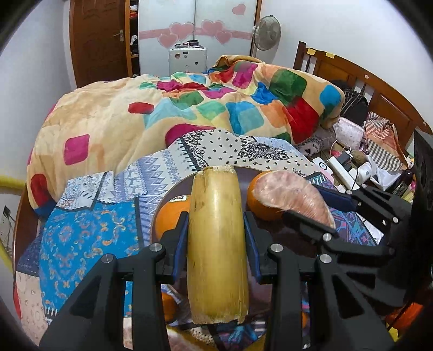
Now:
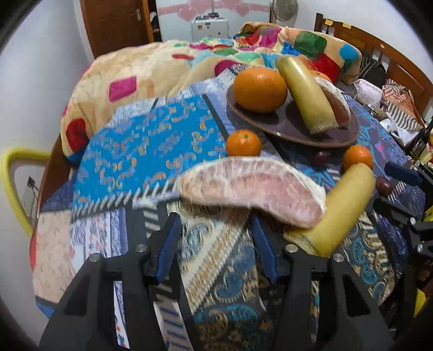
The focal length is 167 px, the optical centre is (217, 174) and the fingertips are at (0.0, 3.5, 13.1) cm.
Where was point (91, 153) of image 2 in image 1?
[45, 253]
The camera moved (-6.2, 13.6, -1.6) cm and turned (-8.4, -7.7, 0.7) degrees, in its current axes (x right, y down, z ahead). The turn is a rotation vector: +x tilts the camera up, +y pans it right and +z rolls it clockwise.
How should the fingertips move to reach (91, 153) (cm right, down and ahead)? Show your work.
Match in image 1: (45, 253)
Lens distortion: too large to triangulate
Estimated depth ≈ 19.0 cm
Right of the camera ≈ -18.2 cm
Down from the camera ≈ -3.0 cm
Offset = (right, down, depth) - fingertips = (-18.2, -3.0, 19.0) - (0.0, 3.5, 13.1) = (-18.2, -6.5, 5.9) cm
Is that point where the fingertips would close? no
